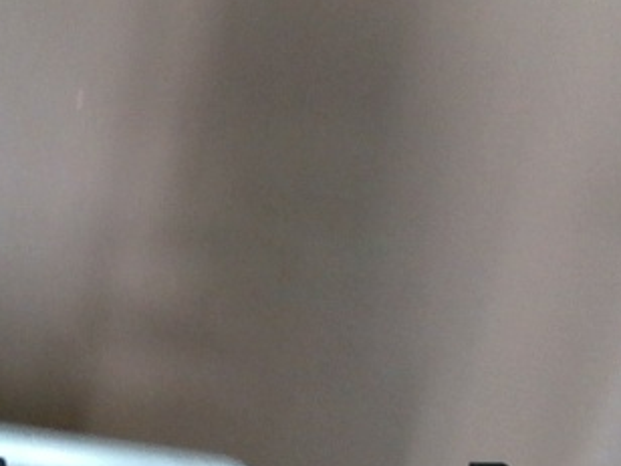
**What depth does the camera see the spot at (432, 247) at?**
45.9 centimetres

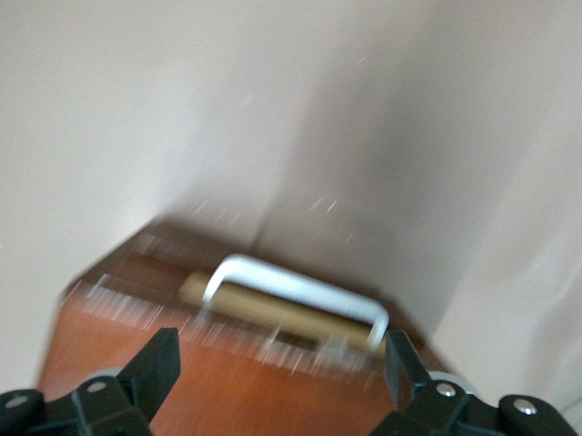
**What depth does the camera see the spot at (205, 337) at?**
25.2 centimetres

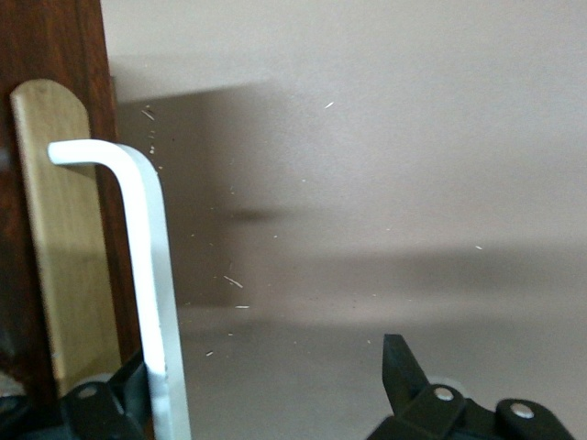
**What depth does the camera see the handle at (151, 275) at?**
11.6 centimetres

